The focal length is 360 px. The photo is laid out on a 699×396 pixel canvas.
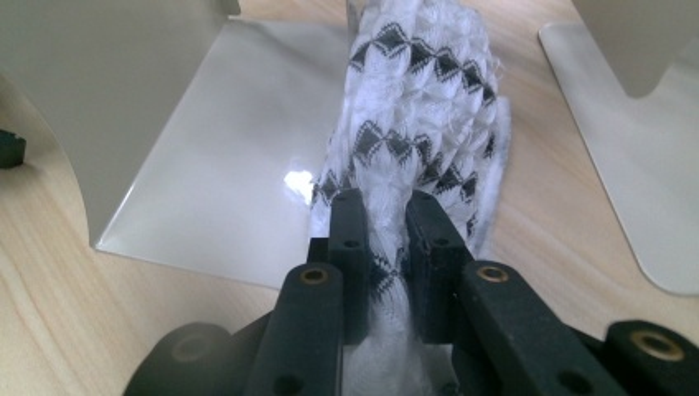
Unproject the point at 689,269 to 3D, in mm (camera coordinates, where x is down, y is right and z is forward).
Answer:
(24, 115, 120)

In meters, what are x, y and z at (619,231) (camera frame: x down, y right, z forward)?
(0.012, 0.097, 0.128)

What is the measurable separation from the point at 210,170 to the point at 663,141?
18.6cm

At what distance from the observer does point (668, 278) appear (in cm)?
11.9

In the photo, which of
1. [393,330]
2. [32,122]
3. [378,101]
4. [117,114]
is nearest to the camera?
[393,330]

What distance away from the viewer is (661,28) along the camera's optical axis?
12.8 centimetres

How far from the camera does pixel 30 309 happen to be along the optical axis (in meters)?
0.12

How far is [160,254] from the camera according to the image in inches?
5.11

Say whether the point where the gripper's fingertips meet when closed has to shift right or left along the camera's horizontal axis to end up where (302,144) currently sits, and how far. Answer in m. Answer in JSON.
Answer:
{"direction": "left", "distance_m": 0.028}

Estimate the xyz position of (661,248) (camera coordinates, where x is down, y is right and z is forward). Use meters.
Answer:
(0.018, 0.109, 0.124)

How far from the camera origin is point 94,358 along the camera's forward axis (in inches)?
4.48

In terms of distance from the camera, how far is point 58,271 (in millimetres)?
129

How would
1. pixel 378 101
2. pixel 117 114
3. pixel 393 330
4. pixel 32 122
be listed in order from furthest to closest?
pixel 32 122 → pixel 117 114 → pixel 378 101 → pixel 393 330

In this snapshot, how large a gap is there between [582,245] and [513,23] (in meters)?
0.12

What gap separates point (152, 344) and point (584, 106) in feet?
0.63

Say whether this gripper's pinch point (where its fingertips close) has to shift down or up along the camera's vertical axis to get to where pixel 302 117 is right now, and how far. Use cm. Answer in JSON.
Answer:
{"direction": "up", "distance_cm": 4.2}

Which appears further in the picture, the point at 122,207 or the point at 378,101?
the point at 122,207

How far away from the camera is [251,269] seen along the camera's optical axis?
0.13 m

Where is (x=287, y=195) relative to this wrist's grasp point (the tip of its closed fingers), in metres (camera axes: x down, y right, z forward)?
(-0.007, -0.033, 0.028)

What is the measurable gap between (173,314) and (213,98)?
9.8 centimetres

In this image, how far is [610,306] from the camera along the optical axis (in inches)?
4.54

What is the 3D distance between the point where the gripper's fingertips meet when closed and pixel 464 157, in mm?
37

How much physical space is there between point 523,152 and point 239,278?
0.389ft

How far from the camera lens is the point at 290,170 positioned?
0.15 m

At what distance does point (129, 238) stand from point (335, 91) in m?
0.10

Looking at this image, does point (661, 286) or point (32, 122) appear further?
point (32, 122)

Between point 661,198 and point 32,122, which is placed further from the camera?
point 32,122
